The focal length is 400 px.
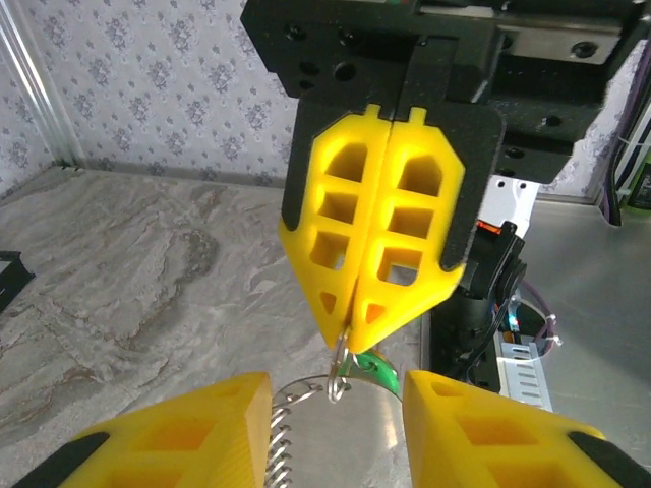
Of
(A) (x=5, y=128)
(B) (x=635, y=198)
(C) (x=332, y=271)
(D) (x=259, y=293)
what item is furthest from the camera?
(A) (x=5, y=128)

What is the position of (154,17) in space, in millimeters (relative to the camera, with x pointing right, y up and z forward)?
(-286, 369, 641)

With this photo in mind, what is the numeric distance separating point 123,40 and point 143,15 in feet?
0.206

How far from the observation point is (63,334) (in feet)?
1.501

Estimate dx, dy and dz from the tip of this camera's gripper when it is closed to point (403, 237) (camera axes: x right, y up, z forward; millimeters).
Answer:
(17, 37, 7)

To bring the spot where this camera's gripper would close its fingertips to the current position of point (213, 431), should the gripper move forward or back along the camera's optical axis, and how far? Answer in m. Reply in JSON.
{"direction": "back", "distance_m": 0.026}

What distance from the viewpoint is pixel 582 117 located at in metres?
0.113

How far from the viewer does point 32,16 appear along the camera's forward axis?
2.215ft

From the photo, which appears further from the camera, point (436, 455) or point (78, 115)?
point (78, 115)

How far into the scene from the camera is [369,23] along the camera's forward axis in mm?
100

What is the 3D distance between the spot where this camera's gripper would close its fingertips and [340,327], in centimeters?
1.9

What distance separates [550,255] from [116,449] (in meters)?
0.614

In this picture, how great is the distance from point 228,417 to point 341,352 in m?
0.043

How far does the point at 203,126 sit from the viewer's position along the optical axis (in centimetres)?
74.7

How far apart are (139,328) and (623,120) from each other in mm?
732

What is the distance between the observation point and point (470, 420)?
7.0 cm

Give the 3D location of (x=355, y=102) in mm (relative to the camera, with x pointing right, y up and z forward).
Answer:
(6, 36, 102)

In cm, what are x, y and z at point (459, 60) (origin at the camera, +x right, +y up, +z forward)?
(3.1, 4.4, 9.4)

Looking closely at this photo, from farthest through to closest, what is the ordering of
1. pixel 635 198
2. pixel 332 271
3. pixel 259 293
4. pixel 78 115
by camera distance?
pixel 78 115, pixel 635 198, pixel 259 293, pixel 332 271

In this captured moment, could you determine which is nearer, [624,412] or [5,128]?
[624,412]

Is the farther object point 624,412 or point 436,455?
point 624,412

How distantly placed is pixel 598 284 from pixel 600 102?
50.9 cm

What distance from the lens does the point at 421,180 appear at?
10.6cm

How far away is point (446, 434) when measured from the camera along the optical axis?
0.063 meters

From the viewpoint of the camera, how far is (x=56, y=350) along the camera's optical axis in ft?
1.448

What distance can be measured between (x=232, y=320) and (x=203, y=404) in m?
0.417

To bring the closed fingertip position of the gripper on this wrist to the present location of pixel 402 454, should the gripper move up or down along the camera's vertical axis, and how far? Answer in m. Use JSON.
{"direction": "down", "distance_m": 0.154}
